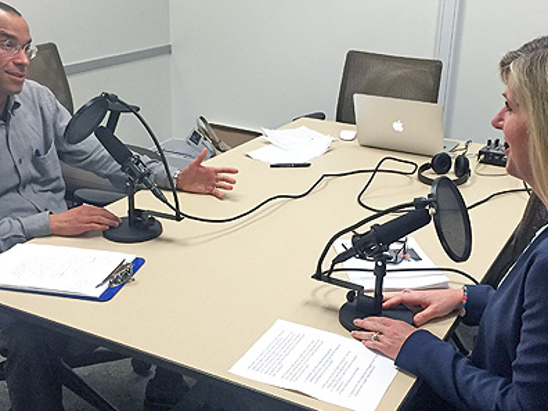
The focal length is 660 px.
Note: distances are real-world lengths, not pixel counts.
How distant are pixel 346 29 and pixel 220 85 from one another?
937mm

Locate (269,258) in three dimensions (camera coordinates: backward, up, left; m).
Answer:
(-1.61, -0.13, 0.01)

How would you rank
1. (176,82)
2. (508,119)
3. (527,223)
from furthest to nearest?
(176,82) > (527,223) > (508,119)

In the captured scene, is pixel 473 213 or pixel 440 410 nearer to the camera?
pixel 440 410

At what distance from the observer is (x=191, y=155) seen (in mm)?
3396

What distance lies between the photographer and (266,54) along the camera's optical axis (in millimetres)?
4003

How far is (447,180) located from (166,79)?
133 inches

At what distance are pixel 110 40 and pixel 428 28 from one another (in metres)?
1.79

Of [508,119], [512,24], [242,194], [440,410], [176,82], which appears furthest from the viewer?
[176,82]

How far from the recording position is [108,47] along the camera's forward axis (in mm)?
3777

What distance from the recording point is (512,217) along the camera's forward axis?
1.89 metres

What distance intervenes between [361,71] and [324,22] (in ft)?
2.87

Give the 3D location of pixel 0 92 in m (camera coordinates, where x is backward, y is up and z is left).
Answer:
(-1.95, 0.33, 0.80)

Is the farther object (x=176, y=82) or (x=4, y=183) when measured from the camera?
(x=176, y=82)

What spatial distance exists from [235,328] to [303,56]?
112 inches

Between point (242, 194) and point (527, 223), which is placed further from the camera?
point (242, 194)

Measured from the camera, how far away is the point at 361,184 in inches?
84.3

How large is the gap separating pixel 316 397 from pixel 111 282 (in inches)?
22.6

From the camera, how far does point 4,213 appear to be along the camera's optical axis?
6.33 feet

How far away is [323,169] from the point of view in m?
2.29

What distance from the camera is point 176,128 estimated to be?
4503 mm

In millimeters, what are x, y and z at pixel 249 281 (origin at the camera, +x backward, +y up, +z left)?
(-1492, -172, 55)

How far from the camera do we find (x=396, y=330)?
4.08ft
